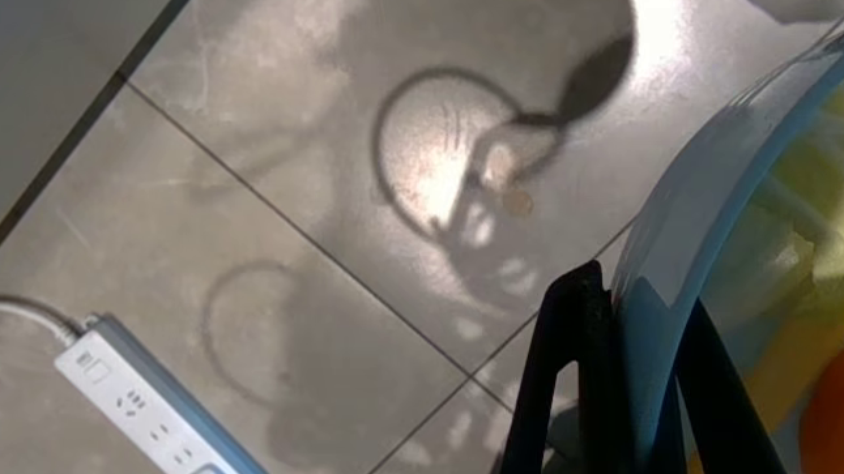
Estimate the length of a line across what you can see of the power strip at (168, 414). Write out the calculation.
Real size ≈ 6.6 cm
Edges: (137, 447), (189, 394)
Size in pixels = √((189 - 137)² + (447 - 394)²) = 74 px
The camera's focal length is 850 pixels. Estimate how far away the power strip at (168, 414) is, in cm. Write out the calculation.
Depth = focal length · real size / size in pixels = 850 · 6.6 / 74 = 75.8 cm
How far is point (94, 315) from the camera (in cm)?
74.7
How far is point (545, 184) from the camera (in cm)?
70.8
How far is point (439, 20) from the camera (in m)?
0.657
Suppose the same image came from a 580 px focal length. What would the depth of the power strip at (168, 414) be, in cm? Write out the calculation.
Depth = focal length · real size / size in pixels = 580 · 6.6 / 74 = 51.7 cm
